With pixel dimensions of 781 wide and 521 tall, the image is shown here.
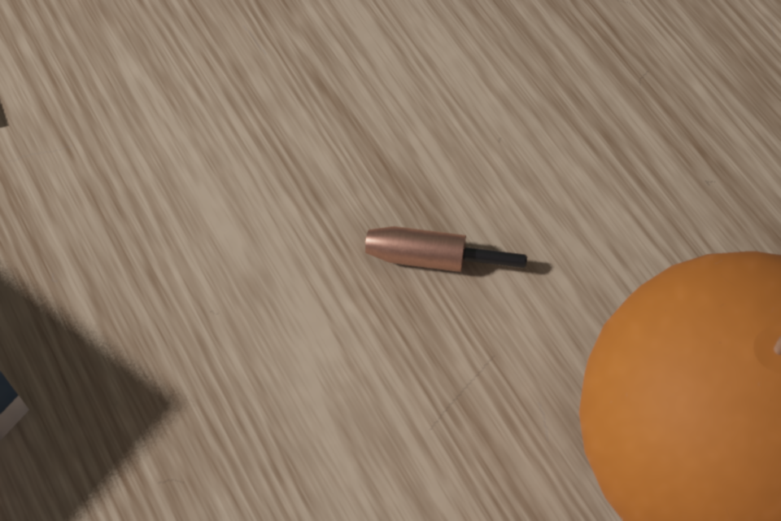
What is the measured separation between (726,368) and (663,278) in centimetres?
3.3

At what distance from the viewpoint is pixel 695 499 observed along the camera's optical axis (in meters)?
0.270

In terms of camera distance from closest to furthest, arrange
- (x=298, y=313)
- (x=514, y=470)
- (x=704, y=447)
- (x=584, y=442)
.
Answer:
(x=704, y=447), (x=584, y=442), (x=514, y=470), (x=298, y=313)

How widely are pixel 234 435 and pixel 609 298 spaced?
111 millimetres

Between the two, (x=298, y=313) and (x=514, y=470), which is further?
(x=298, y=313)

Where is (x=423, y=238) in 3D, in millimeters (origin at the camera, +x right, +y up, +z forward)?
(9, 6, 356)

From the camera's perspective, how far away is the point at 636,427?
0.277 m

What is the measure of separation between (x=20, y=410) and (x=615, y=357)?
161 millimetres

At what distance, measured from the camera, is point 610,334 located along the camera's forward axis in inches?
11.59

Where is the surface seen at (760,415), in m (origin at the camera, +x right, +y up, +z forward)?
(0.077, -0.032, 0.265)

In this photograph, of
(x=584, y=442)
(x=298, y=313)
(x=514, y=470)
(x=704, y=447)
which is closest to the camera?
(x=704, y=447)

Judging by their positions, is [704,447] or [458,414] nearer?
[704,447]

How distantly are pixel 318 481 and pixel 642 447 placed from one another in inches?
3.73

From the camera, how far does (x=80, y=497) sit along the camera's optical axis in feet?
1.093

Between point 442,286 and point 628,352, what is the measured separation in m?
0.086

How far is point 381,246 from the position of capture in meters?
0.357

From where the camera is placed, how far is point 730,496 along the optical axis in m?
0.267

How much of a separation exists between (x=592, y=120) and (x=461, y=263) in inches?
2.65

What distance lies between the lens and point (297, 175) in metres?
0.380

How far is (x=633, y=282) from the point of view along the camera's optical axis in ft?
1.176

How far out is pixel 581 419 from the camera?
0.304 meters

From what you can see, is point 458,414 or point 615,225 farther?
point 615,225

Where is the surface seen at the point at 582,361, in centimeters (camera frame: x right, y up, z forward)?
(5.3, -2.8, 34.7)
